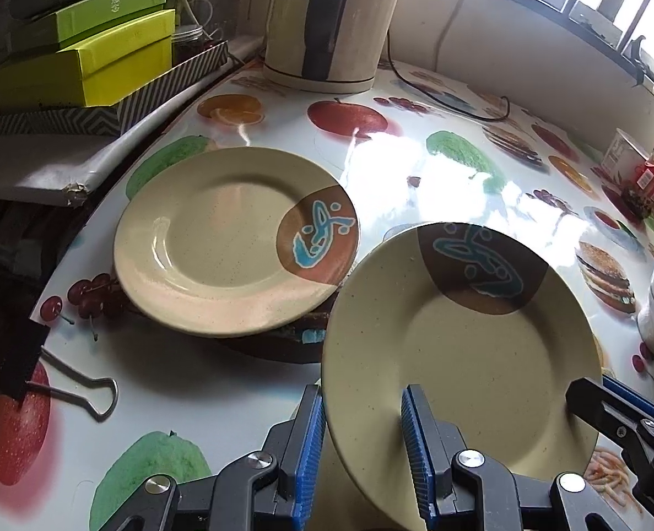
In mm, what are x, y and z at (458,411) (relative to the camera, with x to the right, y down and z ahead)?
(54, 60, 123)

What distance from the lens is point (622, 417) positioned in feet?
0.293

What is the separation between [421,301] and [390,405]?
51mm

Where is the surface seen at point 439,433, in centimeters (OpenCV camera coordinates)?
(3.1, 4.7, 8.3)

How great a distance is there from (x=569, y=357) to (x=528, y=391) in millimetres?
33

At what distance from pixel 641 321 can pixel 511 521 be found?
12.48 inches

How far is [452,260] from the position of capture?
6.07 inches

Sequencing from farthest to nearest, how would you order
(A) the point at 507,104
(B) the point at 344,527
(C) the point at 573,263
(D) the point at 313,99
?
(A) the point at 507,104 > (D) the point at 313,99 > (C) the point at 573,263 > (B) the point at 344,527

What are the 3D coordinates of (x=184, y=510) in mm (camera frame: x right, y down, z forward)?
(-35, 55, 58)

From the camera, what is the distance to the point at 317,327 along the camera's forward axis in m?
0.178

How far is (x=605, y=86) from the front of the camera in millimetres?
432

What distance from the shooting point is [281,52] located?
33.8 cm

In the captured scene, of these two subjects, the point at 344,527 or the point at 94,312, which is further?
the point at 94,312

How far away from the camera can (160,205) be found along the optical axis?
20.0 centimetres

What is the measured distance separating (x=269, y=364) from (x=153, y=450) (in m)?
0.073

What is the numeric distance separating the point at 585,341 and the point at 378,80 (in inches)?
16.66

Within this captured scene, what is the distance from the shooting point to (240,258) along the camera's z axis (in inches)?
7.45

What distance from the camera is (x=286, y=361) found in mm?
164

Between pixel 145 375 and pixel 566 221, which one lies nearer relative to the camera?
pixel 145 375

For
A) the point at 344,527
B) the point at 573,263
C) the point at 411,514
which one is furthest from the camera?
the point at 573,263

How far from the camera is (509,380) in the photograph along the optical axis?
0.132m

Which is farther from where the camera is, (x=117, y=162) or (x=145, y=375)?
(x=117, y=162)

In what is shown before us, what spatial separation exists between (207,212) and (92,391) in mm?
128
